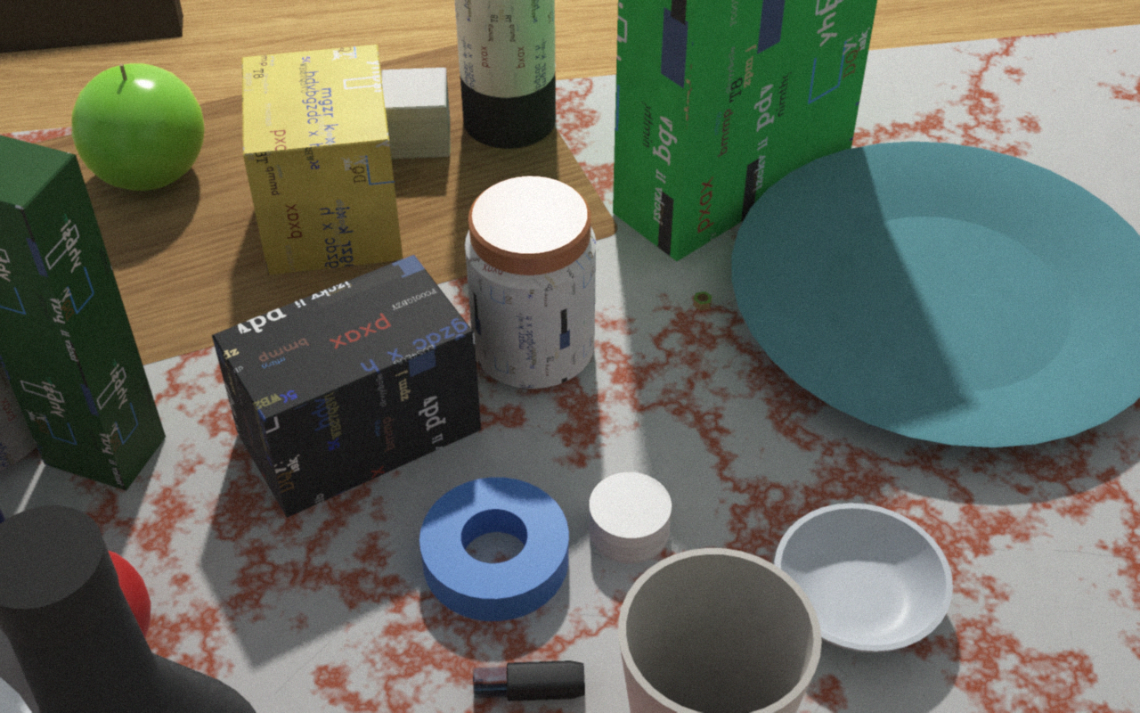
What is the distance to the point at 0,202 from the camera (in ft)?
1.986

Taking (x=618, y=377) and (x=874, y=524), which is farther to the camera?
(x=618, y=377)

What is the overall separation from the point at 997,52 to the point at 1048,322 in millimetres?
261

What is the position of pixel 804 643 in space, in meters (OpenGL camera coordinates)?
(0.091, -0.112, -0.569)

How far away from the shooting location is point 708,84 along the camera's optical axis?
77.3cm

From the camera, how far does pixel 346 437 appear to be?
2.340 ft

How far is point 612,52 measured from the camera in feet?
7.544

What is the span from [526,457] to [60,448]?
0.234 meters

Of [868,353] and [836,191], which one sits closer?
[868,353]

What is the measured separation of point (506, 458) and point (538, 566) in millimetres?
84

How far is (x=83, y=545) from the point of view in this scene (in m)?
0.351

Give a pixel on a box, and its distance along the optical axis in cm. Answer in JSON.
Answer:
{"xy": [320, 159], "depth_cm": 79.2}

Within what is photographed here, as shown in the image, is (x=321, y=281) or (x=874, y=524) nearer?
(x=874, y=524)

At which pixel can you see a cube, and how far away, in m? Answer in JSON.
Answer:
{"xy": [417, 112], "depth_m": 0.893}

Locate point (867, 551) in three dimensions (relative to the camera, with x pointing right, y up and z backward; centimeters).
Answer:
(14.4, -9.4, -70.9)

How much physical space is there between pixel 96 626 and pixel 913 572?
443 mm

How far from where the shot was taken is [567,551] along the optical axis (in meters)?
0.699

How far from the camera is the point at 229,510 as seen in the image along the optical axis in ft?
2.406

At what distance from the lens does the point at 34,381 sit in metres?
0.697
